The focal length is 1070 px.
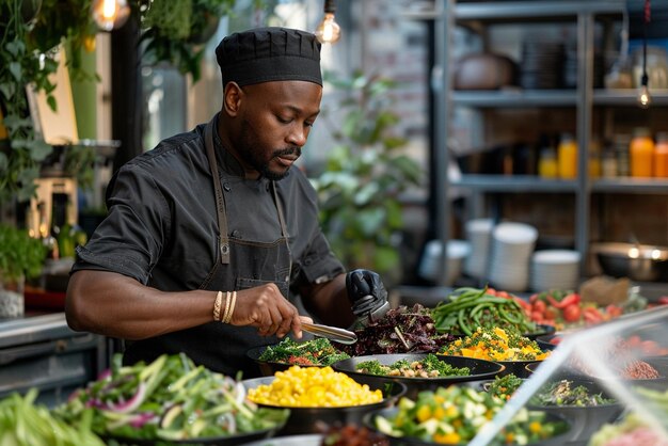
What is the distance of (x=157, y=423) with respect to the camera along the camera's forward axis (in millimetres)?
1972

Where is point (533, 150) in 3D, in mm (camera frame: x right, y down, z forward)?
(1301, -471, 6984)

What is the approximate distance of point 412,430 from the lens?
2.04 meters

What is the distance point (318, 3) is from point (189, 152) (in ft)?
17.4

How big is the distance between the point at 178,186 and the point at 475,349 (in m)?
0.97

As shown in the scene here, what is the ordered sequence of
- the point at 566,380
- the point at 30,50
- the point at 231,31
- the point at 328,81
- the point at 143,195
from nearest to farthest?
1. the point at 566,380
2. the point at 143,195
3. the point at 30,50
4. the point at 231,31
5. the point at 328,81

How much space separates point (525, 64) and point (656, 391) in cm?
494

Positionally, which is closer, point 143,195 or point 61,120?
point 143,195

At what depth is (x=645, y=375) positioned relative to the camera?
7.80ft

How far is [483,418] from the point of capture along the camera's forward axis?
2.10 m

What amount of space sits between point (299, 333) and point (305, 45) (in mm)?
906

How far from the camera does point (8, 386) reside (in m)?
4.06

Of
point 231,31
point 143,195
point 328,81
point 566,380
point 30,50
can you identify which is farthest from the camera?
point 328,81

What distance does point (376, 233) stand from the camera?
7.74 m

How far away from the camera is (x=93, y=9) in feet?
15.1

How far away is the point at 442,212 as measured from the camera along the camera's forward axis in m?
7.14

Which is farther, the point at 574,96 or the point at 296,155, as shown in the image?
the point at 574,96

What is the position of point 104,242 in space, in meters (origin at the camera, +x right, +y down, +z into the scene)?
(-0.61, 0.05, 2.81)

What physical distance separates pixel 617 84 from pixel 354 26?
2589 millimetres

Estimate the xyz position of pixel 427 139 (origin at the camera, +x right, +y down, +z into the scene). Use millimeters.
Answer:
(718, -644, 8211)

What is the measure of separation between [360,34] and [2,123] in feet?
15.6

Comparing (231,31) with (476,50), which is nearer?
(231,31)

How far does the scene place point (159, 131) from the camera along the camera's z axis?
6242mm
